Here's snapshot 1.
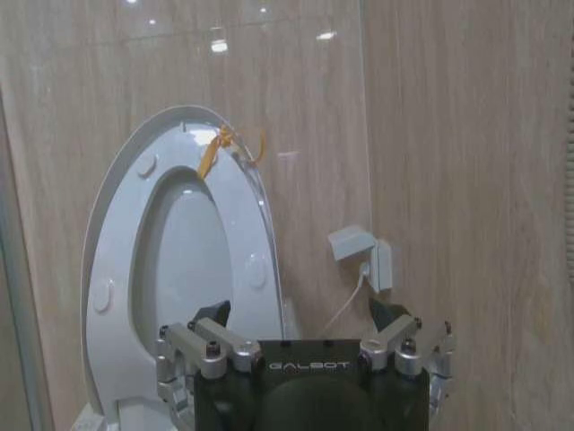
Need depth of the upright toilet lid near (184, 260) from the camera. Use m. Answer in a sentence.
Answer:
In this image, the depth of the upright toilet lid near (184, 260) is roughly 0.620 metres.
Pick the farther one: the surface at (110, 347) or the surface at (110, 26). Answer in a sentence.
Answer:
Comparing the surface at (110, 26) and the surface at (110, 347), the more distant object is the surface at (110, 26).
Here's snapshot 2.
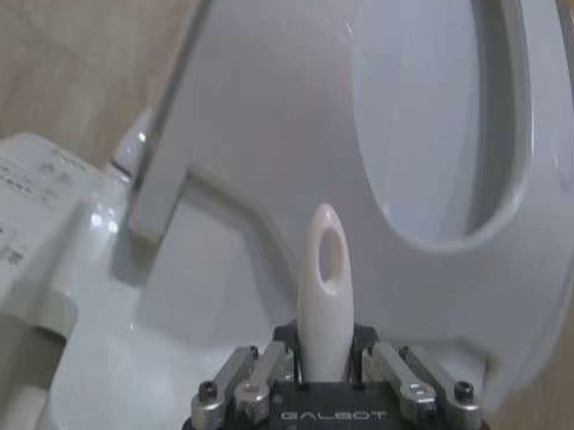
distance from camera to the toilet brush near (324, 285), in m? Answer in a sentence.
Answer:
Seen from the camera, the toilet brush near (324, 285) lies at a depth of 0.161 metres.
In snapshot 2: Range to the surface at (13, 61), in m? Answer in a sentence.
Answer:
Seen from the camera, the surface at (13, 61) lies at a depth of 0.478 metres.
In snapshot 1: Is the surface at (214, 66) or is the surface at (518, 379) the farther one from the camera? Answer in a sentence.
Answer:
From the camera's viewpoint, the farther of the surface at (214, 66) and the surface at (518, 379) is the surface at (214, 66).
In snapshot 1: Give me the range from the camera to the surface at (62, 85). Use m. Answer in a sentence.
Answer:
The surface at (62, 85) has a depth from the camera of 0.842 metres.
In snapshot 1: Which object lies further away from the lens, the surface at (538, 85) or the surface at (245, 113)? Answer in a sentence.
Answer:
Seen from the camera, of the surface at (538, 85) and the surface at (245, 113) the further one is the surface at (245, 113).
